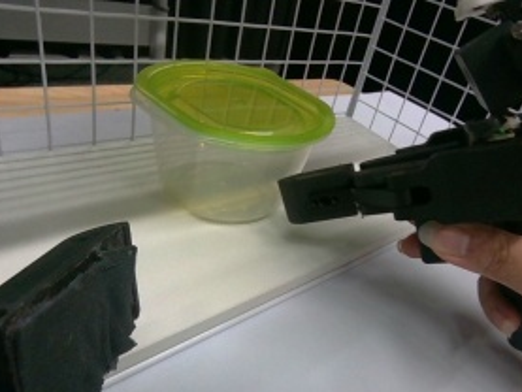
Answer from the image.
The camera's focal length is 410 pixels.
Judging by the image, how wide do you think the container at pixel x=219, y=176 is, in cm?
9.4 cm
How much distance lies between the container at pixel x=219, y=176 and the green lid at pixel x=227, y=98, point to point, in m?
0.072 m
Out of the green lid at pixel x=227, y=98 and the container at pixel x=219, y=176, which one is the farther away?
The green lid
